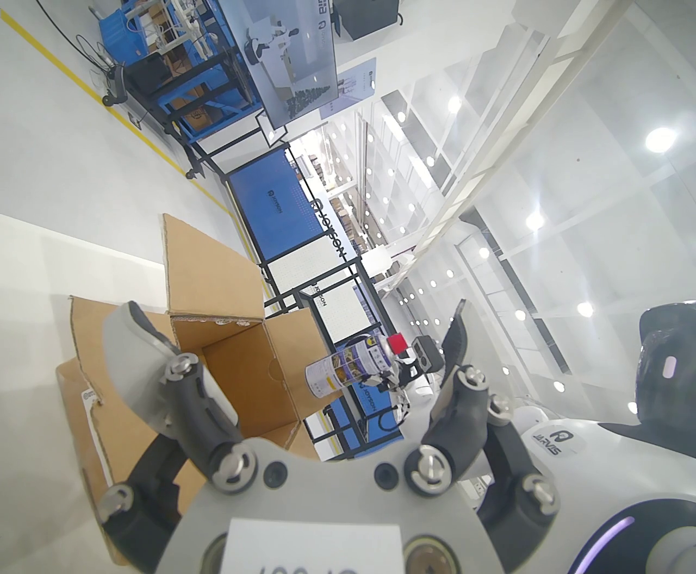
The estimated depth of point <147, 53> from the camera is 200.9 centimetres.
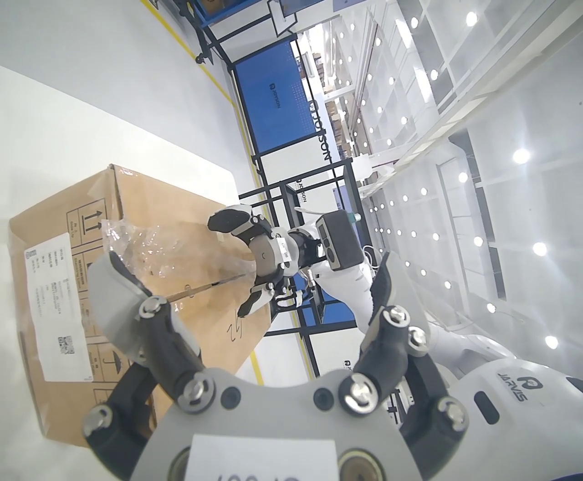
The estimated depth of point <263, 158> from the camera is 321.7 centimetres.
